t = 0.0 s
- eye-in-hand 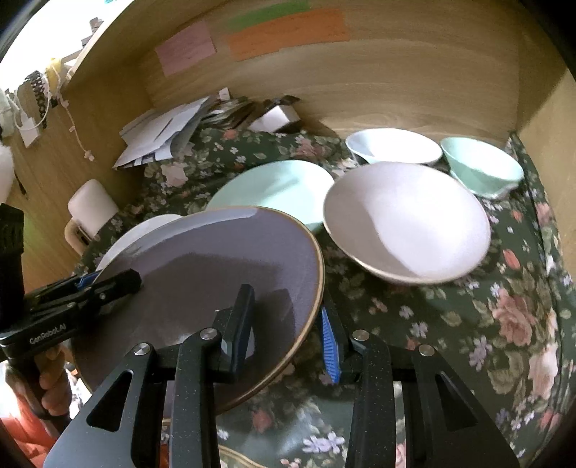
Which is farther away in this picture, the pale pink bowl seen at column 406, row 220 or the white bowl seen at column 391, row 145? the white bowl
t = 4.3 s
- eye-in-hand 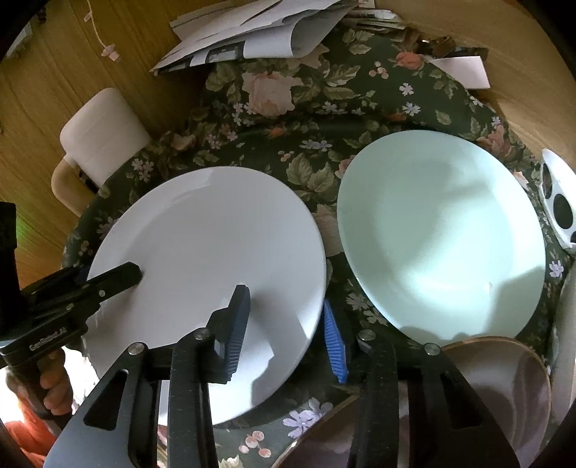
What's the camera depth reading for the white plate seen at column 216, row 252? ~0.150 meters
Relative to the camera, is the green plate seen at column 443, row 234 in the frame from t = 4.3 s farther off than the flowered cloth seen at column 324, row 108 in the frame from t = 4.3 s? nope
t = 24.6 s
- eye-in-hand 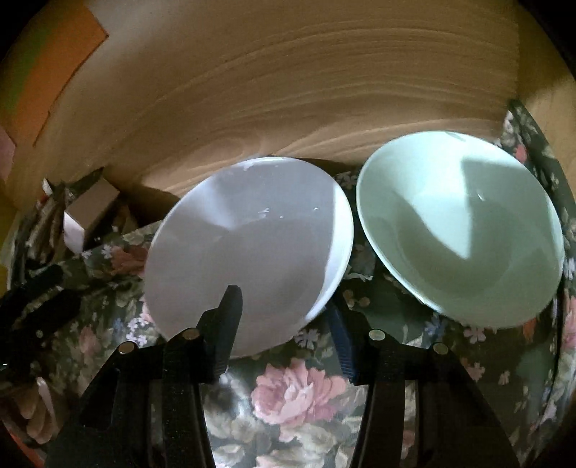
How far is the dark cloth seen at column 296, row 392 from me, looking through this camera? ~0.110 meters
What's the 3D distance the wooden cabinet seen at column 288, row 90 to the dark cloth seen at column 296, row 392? ~0.197 meters
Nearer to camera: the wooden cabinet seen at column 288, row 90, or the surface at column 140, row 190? the wooden cabinet seen at column 288, row 90
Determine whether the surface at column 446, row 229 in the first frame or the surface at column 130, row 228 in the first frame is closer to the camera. the surface at column 446, row 229 in the first frame
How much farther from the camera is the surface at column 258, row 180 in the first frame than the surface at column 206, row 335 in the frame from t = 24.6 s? 0.264 meters
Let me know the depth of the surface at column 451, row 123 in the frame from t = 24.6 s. ~0.130 meters
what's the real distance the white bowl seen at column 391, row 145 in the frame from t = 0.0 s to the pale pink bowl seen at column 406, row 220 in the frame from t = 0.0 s ~0.171 meters
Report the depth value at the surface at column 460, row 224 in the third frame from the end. ~0.162 meters
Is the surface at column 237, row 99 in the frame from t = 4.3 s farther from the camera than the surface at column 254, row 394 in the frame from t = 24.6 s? yep
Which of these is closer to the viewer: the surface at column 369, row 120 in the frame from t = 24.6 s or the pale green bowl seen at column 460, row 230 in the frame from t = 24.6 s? the pale green bowl seen at column 460, row 230 in the frame from t = 24.6 s
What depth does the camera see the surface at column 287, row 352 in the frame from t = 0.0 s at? ~0.090 meters
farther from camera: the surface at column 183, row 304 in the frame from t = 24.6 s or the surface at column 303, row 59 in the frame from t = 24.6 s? the surface at column 183, row 304 in the frame from t = 24.6 s
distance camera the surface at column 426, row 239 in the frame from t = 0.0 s ~0.191 meters
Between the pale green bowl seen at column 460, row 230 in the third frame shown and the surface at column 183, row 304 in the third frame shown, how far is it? ~0.208 meters
